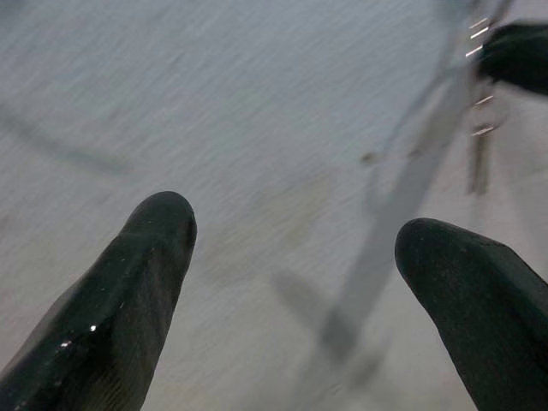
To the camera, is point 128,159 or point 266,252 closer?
point 128,159

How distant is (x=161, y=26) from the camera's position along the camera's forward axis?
11.1cm

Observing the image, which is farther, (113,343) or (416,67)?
(416,67)

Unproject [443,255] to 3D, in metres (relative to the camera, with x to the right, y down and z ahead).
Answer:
(0.041, 0.013, 0.084)

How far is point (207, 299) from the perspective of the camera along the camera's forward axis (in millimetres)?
171

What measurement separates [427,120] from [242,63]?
10.4cm

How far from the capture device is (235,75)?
0.128 metres

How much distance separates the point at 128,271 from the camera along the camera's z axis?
65 mm

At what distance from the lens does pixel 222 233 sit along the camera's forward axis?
6.19 inches

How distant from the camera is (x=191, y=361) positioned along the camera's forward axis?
184 mm

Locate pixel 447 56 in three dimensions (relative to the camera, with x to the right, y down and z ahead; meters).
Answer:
(0.082, -0.070, 0.165)

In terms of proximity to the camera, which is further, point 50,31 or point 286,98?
point 286,98

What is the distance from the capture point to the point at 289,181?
16.1cm

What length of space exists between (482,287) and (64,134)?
0.125 metres

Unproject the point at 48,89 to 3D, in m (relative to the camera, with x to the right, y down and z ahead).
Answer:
(-0.070, -0.035, 0.106)

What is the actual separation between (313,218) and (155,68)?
0.101 meters

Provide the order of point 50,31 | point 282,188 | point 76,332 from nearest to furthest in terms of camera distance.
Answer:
point 76,332 → point 50,31 → point 282,188

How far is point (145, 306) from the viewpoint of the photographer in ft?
0.222

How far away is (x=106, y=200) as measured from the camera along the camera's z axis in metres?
0.128

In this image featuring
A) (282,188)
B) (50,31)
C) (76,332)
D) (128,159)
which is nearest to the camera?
(76,332)

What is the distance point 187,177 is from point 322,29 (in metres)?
0.078
